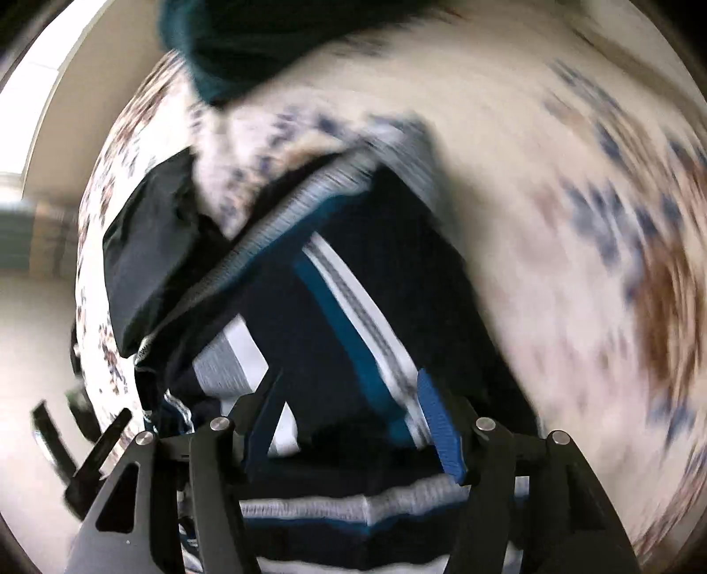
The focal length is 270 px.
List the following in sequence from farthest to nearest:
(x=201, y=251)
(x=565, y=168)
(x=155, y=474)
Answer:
(x=201, y=251) → (x=565, y=168) → (x=155, y=474)

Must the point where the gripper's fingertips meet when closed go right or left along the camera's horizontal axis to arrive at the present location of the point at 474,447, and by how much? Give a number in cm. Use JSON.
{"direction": "right", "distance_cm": 3.5}

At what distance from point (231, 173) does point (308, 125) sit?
103mm

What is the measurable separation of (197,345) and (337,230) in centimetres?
19.0

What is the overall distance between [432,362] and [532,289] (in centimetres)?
9.1

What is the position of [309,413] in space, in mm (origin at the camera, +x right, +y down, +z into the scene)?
(-35, 88, 195)

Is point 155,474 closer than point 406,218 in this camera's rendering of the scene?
Yes

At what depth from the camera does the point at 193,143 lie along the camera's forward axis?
0.295 m

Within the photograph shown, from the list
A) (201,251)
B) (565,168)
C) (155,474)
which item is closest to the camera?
(155,474)

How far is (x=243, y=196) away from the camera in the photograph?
25.4 cm

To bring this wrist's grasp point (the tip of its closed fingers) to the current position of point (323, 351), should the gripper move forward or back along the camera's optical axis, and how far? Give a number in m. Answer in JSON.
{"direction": "forward", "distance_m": 0.064}

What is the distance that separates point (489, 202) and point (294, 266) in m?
0.158

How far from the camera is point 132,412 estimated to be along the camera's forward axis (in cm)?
40.2

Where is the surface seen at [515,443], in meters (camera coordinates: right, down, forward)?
(0.051, 0.045, 0.066)

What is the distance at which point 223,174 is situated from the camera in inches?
10.47

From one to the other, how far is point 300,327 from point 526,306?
0.551 ft

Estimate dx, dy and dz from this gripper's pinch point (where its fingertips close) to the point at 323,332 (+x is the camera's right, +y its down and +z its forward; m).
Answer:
(-0.023, -0.013, 0.064)

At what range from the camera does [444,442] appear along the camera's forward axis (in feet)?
0.253

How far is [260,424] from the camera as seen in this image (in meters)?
0.078

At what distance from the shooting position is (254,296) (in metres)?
0.225

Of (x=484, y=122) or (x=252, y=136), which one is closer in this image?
(x=484, y=122)

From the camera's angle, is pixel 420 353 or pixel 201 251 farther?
pixel 201 251

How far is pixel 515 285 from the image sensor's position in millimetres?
171

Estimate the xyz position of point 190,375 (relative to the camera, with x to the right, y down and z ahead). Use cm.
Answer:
(-18.1, 8.3, 25.4)

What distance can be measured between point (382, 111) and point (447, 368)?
223 millimetres

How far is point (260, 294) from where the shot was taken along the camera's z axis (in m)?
0.221

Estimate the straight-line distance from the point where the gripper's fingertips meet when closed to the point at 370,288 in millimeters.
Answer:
66
